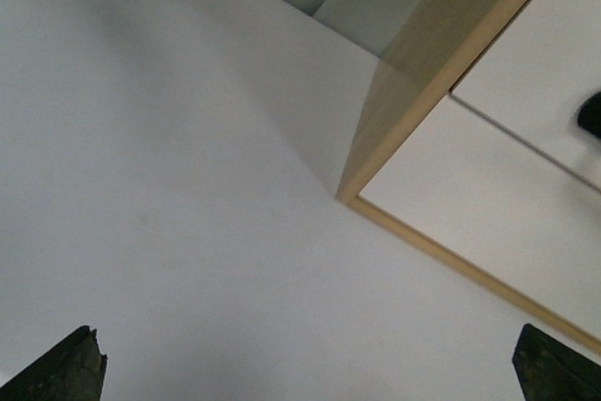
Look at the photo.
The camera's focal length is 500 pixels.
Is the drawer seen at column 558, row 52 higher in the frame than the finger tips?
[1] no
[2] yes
[2]
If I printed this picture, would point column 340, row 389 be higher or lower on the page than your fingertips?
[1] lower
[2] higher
[1]
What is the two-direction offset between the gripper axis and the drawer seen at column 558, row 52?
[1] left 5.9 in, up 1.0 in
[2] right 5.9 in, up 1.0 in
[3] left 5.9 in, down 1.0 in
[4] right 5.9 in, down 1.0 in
[2]
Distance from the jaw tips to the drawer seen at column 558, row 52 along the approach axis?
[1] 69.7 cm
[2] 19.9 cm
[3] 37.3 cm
[2]
